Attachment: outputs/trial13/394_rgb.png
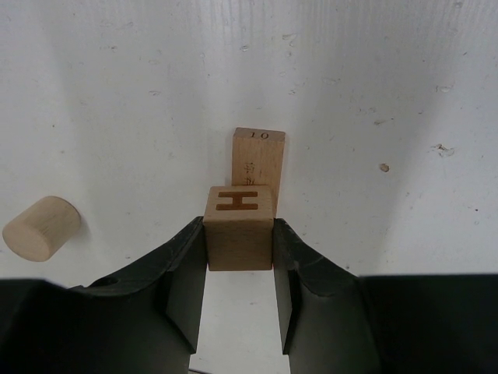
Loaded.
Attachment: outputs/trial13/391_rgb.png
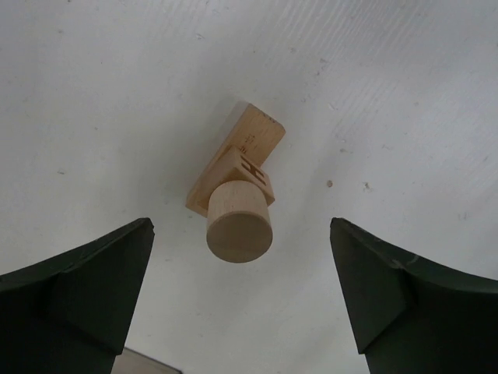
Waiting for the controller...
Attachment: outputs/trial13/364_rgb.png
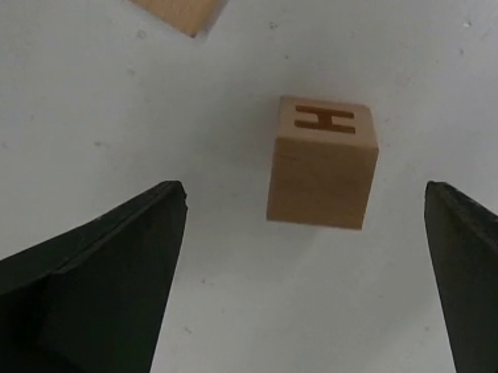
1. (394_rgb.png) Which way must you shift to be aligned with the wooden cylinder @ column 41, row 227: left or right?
left
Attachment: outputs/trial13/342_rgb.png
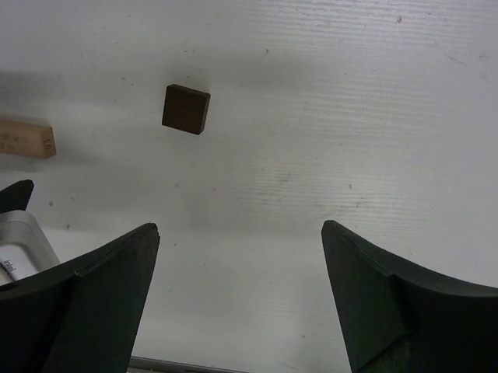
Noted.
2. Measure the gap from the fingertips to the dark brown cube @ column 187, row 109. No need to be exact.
0.11 meters
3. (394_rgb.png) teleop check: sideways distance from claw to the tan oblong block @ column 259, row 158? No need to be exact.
right: 0.01 meters
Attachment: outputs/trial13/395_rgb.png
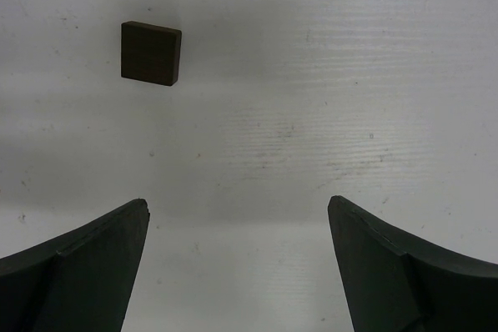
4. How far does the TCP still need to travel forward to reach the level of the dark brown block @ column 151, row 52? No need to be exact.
0.08 meters
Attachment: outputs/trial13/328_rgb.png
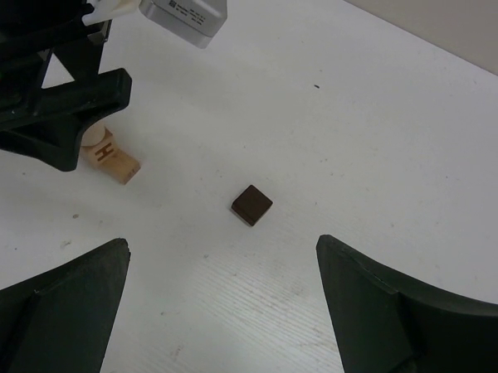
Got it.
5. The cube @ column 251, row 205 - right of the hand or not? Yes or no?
yes
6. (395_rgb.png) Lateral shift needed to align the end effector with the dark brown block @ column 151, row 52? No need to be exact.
left: 0.05 meters
